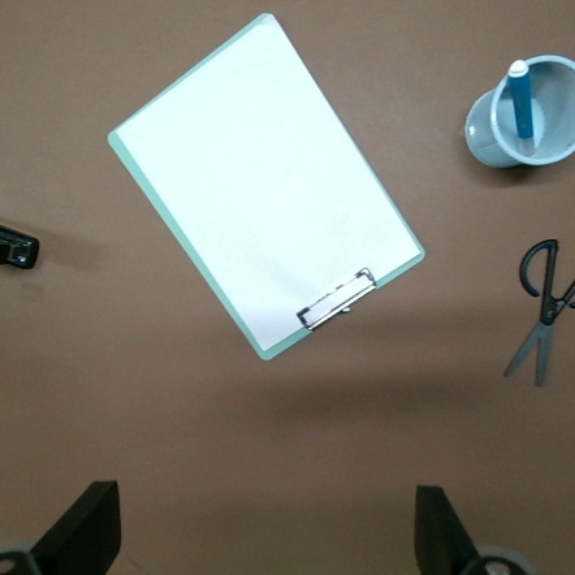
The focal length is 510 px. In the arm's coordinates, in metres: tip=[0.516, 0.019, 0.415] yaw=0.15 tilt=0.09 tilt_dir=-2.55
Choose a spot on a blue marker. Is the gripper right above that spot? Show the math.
Blue marker: pixel (519, 74)
Going straight down, the gripper lands at: (320, 311)
Error right in the image ≈ 0.169 m
Error up in the image ≈ 0.213 m
Image right, in the arm's axes = (cos(yaw), sin(yaw)) = (cos(0.15), sin(0.15)) = (0.989, 0.149)
Image up, in the arm's axes = (-sin(yaw), cos(yaw)) = (-0.149, 0.989)
Move = error right * image right + error up * image up = 0.169 * (0.989, 0.149) + 0.213 * (-0.149, 0.989) = (0.135, 0.236) m
Goal = tip + move = (0.516, 0.019) + (0.135, 0.236) = (0.651, 0.255) m
Distance to move = sqrt(0.135^2 + 0.236^2) = 0.272 m
Lined up (within 0.02 m)? 0.272 >= 0.02, so no
